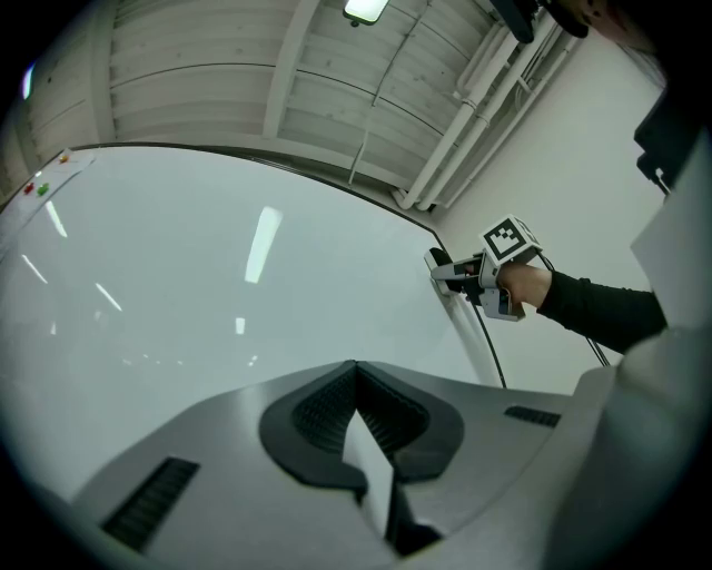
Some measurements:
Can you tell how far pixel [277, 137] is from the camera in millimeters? 905 mm
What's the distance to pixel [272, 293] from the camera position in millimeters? 160 mm
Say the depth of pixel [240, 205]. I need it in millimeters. 197 mm
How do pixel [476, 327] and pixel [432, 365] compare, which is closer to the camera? pixel [432, 365]
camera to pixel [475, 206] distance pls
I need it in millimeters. 1293 mm
